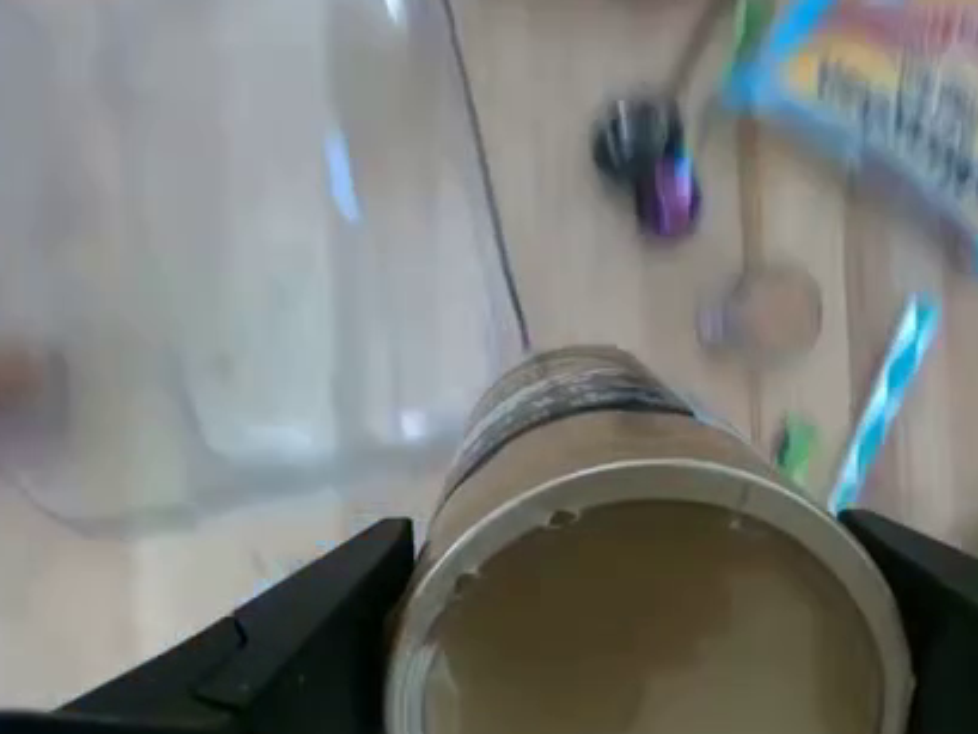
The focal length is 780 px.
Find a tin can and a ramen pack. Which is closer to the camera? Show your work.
Tin can: at (649, 675), depth ≈ 8.1 cm
Ramen pack: at (926, 89), depth ≈ 32.9 cm
Comparison: 8.1 < 32.9
Closer: tin can
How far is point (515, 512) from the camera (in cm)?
7.5
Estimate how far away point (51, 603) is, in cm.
34.0
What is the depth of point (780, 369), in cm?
35.1
